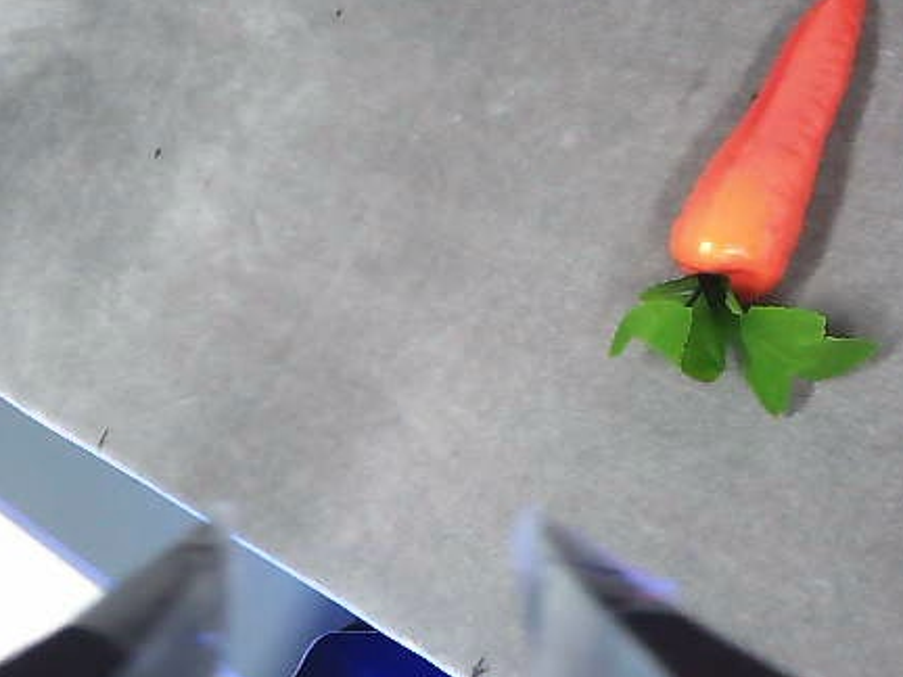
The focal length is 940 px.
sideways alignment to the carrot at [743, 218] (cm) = right by 12.9
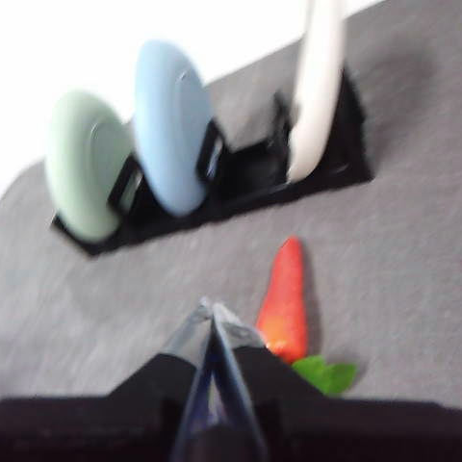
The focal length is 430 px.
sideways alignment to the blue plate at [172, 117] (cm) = left by 3.9
